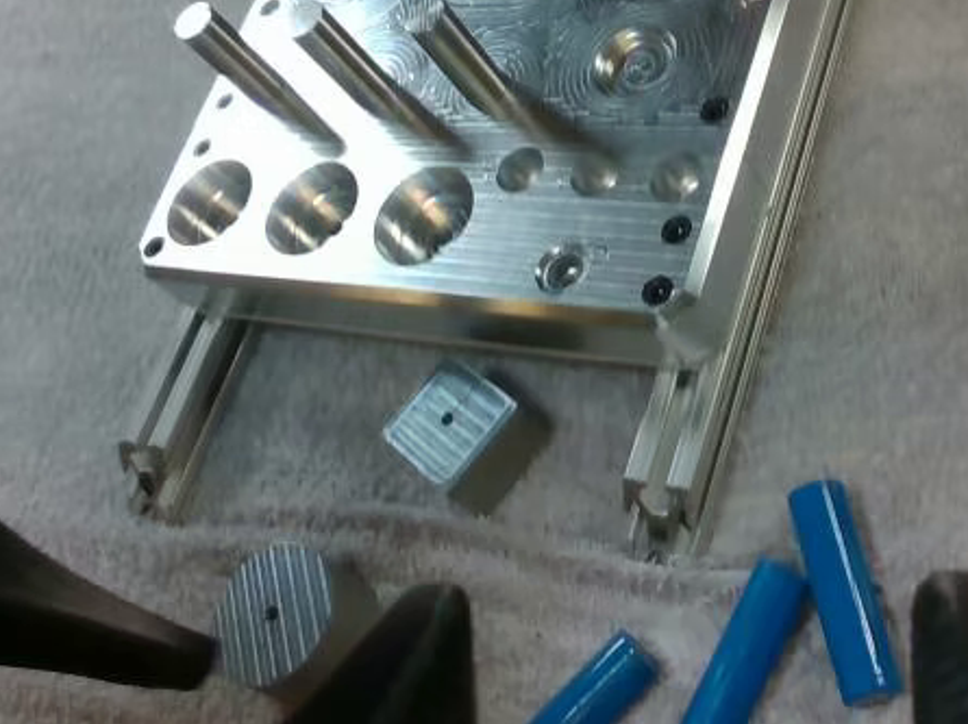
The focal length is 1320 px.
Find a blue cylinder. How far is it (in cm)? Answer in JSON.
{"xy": [762, 625], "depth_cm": 39.4}
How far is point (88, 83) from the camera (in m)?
0.694
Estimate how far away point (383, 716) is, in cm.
8.6
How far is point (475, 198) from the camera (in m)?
0.465
